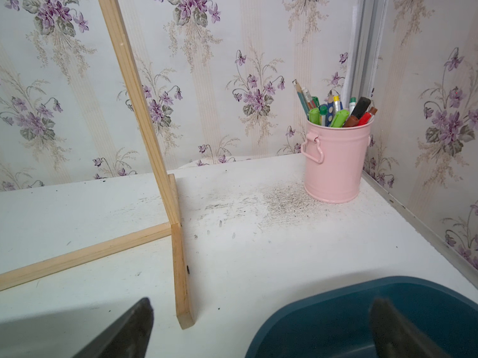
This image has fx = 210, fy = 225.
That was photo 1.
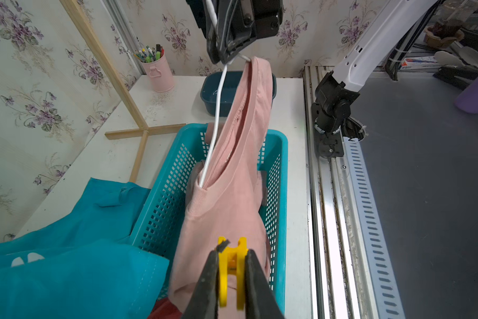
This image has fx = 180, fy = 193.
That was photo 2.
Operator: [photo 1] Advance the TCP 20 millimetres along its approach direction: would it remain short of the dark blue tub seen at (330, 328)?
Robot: yes
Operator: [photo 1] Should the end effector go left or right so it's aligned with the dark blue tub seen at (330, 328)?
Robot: right
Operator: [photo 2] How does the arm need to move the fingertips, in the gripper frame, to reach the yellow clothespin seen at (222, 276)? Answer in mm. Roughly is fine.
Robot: 6 millimetres to the left, then 4 millimetres down, then 6 millimetres back
